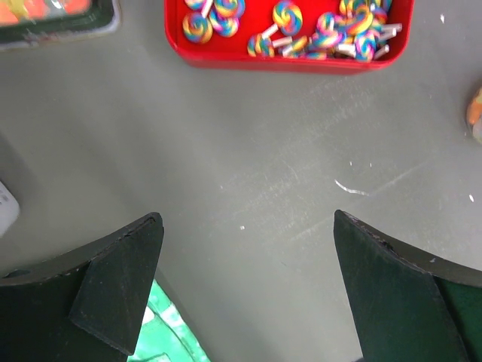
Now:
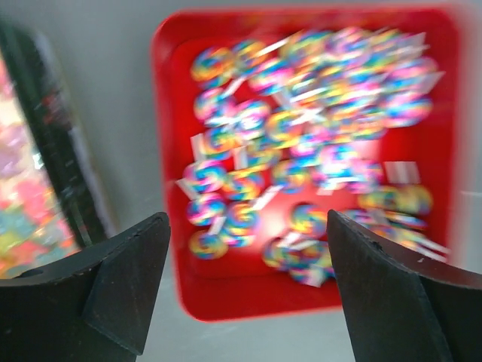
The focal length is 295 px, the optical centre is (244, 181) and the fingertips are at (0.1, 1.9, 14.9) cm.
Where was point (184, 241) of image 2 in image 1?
[176, 20]
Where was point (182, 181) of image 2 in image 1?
out of view
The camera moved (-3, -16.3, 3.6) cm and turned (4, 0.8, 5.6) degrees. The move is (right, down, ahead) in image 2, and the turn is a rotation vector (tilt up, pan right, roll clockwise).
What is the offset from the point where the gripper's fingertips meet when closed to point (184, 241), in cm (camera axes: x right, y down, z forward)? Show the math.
In image 1: (176, 20)
Lens distortion: small
Without the rotation = (176, 20) rotated by (-4, -0.8, -5.6) degrees = (160, 53)
Disparity in y = 53 - 241 = -188 px
Pixels from centre = 53 - 181 = -128 px
Depth = (focal length × move down - pixels from centre × move ahead) / disparity = (295 × (-16.3) - (-128) × 3.6) / (-188) = (-4808.5 - (-460.8)) / (-188) = -4347.7 / (-188) = 23.1 cm
Right of the camera = (x - centre x) × depth / focal length = (184 - 244) × 23.1 / 295 = -4.7 cm
Down from the camera = (y - centre y) × depth / focal length = (241 - 181) × 23.1 / 295 = 4.7 cm
Offset = (right, down, depth) - fingertips = (-4.7, 4.7, 23.1) - (0.1, 1.9, 14.9) = (-4.8, 2.8, 8.2) cm
Would the fingertips close on that exact spot? no
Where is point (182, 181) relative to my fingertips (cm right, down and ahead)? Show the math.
In image 1: out of view, so can't triangulate
Depth ≈ 22.0 cm
Right of the camera = (x - centre x) × depth / focal length = (182 - 244) × 22.0 / 295 = -4.6 cm
Down from the camera = (y - centre y) × depth / focal length = (181 - 181) × 22.0 / 295 = 0.0 cm
Offset = (right, down, depth) - fingertips = (-4.6, 0.0, 22.0) - (0.1, 1.9, 14.9) = (-4.7, -1.9, 7.1) cm
Would the fingertips close on that exact spot? no
